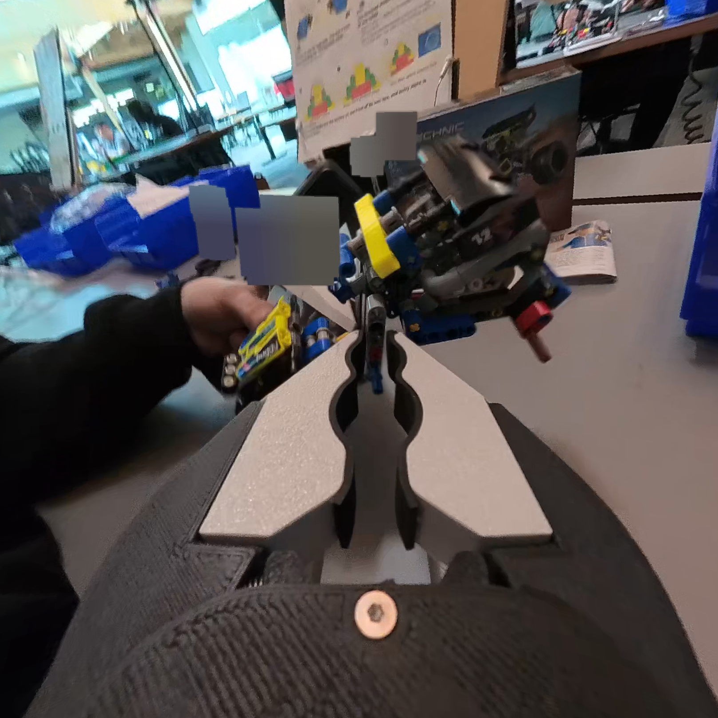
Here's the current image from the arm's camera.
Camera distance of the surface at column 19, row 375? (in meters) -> I'd say 0.300 meters.
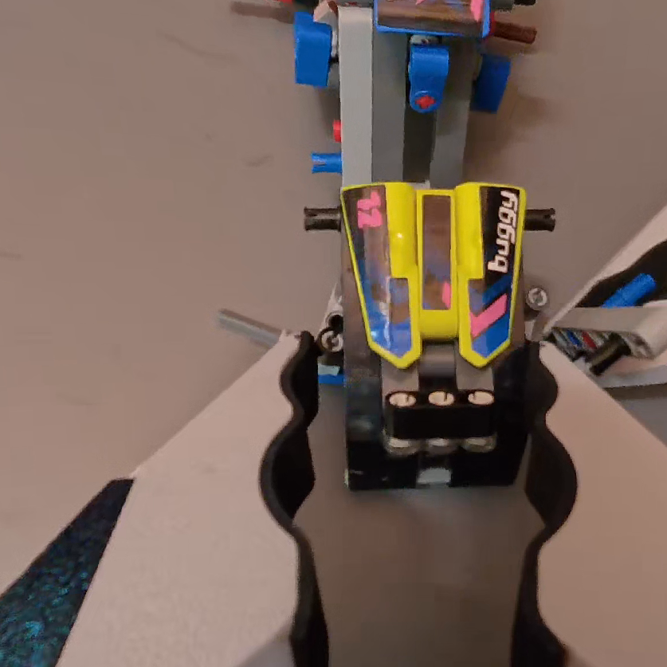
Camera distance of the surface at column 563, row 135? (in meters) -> I'd say 0.216 meters.
